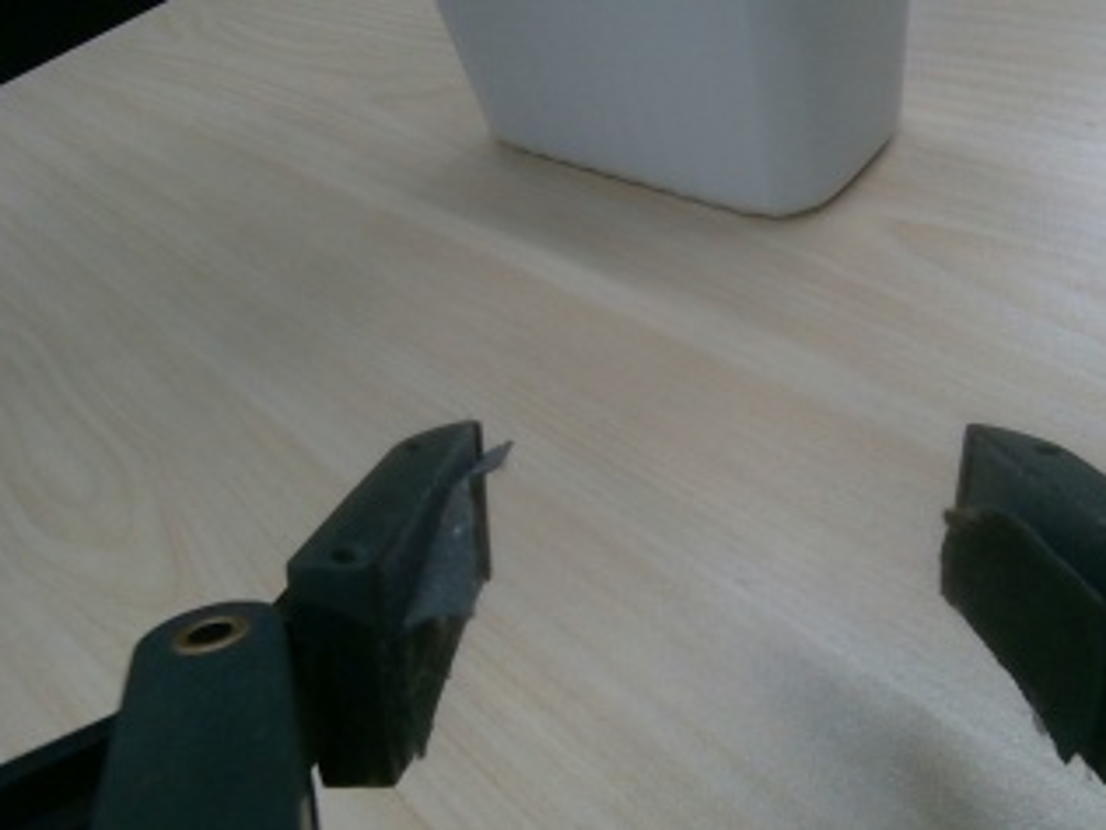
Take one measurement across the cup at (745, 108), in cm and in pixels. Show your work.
Real size ~ 14.3 cm
Edge pixels: (481, 108), (901, 108)
Size in pixels = 901 - 481 = 420 px
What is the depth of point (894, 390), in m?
0.177
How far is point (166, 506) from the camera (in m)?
0.200
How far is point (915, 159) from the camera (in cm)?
23.1
